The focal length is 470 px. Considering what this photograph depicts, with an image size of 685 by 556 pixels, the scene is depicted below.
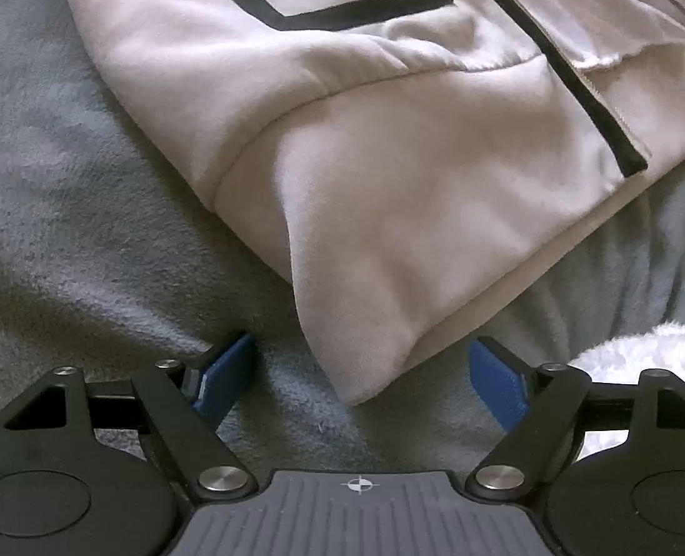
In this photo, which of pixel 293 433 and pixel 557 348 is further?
pixel 557 348

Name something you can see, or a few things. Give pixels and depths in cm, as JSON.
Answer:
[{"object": "grey blanket", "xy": [17, 210], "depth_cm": 13.3}, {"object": "cream hoodie", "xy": [360, 85], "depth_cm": 15.9}]

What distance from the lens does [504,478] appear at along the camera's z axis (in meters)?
0.066

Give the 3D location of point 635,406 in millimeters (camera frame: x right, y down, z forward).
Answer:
(59, 28, 79)

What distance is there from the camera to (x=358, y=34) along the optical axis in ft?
0.550

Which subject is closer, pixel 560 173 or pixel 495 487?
pixel 495 487

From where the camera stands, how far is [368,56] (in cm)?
16.1

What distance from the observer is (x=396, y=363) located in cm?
14.2

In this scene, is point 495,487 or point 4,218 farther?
point 4,218

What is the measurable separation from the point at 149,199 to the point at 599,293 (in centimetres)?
20.0

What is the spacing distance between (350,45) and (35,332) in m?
0.151

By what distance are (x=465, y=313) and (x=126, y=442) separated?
0.123 meters

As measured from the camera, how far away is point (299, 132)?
147mm

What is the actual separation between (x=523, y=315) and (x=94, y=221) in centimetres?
16.8

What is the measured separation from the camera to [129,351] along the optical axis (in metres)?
0.136

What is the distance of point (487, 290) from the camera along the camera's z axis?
16.9cm

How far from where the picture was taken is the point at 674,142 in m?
0.249

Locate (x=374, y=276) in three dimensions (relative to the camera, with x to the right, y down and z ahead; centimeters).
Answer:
(1.0, 0.0, 14.5)
